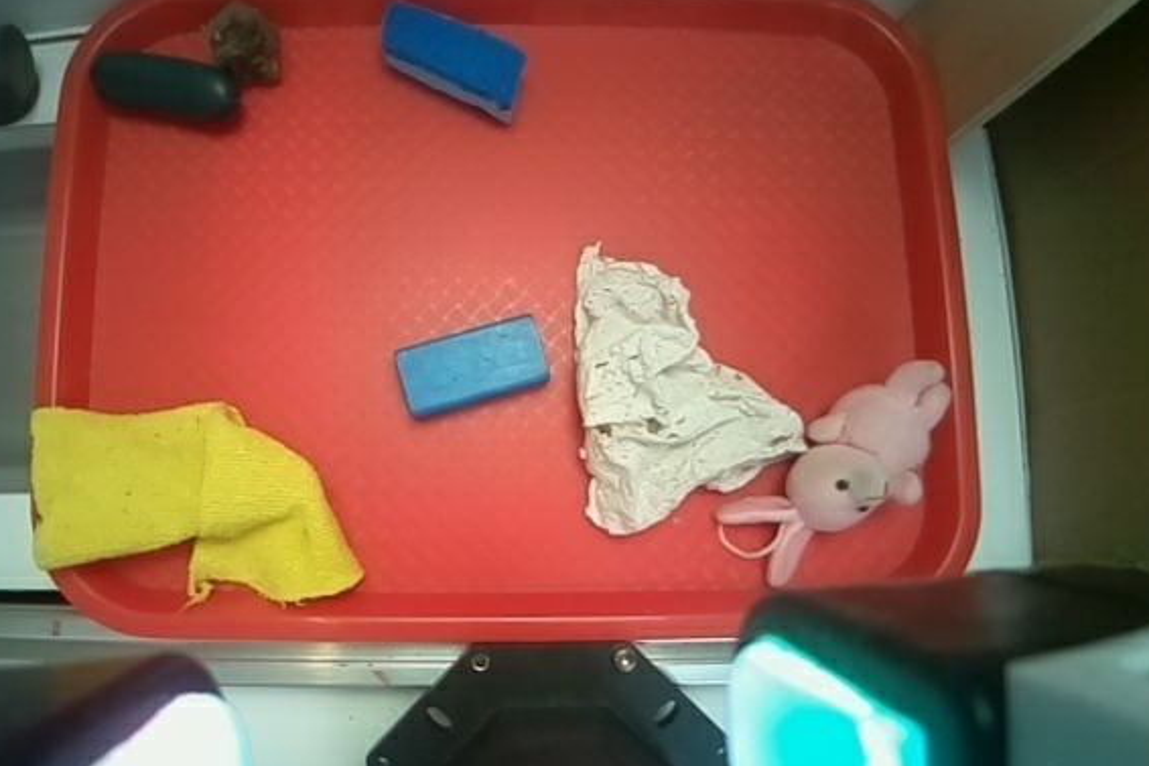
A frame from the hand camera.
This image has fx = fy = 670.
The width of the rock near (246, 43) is 3.2cm.
